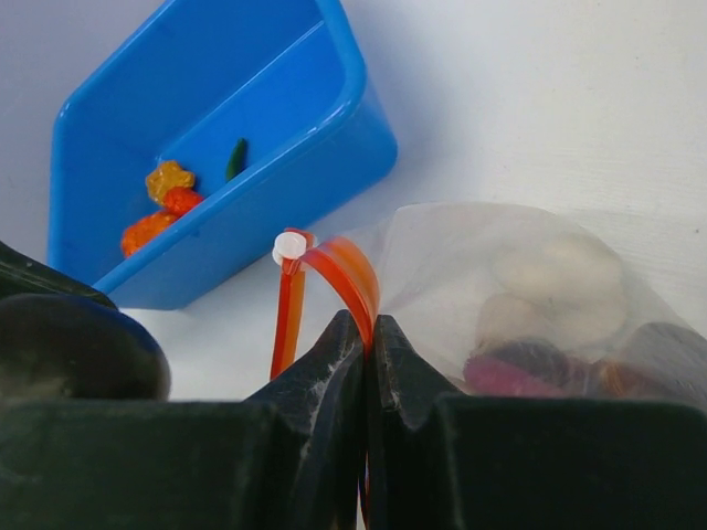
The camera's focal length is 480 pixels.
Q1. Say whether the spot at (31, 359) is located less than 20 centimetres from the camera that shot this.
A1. Yes.

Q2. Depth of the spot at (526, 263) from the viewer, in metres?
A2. The depth is 0.350 metres.

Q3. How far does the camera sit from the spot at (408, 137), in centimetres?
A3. 45.0 centimetres.

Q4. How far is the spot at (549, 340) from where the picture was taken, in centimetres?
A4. Roughly 32.6 centimetres from the viewpoint.

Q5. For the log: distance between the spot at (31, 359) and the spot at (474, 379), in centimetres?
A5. Around 27.2 centimetres.

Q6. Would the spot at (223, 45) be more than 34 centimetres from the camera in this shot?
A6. Yes.

